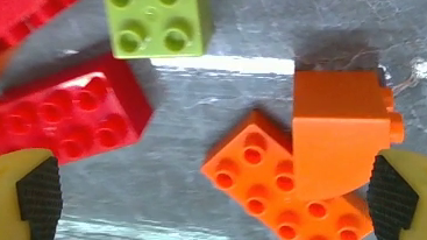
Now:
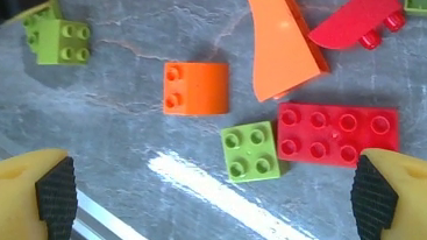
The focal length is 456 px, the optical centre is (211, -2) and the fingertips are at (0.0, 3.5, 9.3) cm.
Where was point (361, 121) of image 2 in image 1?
[69, 98]
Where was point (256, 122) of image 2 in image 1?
out of view
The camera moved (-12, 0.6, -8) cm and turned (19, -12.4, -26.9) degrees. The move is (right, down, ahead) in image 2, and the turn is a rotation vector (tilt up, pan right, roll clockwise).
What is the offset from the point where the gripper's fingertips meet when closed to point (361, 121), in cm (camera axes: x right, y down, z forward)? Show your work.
Same point in image 1: (69, 98)
Lens distortion: small
Corrected for the turn = (69, 98) rotated by (-19, 12.4, 26.9) degrees = (93, 198)
Disparity in x = 93 − 361 = -268 px
Pixels from centre = 93 − 211 = -118 px
Depth = (focal length × move right − pixels from centre × move ahead) / disparity = (456 × (-12) − (-118) × (-8)) / (-268) = (-5472 − 944) / (-268) = -6416 / (-268) = 23.9 cm
Right of the camera = (x − centre x) × depth / focal length = (361 − 211) × 23.9 / 456 = 7.9 cm
Down from the camera = (y − centre y) × depth / focal length = (121 − (-2)) × 23.9 / 456 = 6.4 cm
From the fingertips = (right, down, depth) − fingertips = (7.9, 6.4, 23.9) − (0.0, 3.5, 9.3) = (7.9, 2.9, 14.6) cm
Between the fingers? no
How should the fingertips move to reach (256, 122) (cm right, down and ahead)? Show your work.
Same point in image 1: out of view, so can't triangulate
Estimated depth ≈ 26.3 cm
Right of the camera = (x − centre x) × depth / focal length = (256 − 211) × 26.3 / 456 = 2.6 cm
Down from the camera = (y − centre y) × depth / focal length = (122 − (-2)) × 26.3 / 456 = 7.2 cm
From the fingertips = (right, down, depth) − fingertips = (2.6, 7.2, 26.3) − (0.0, 3.5, 9.3) = (2.6, 3.7, 17.0) cm
Between the fingers? no
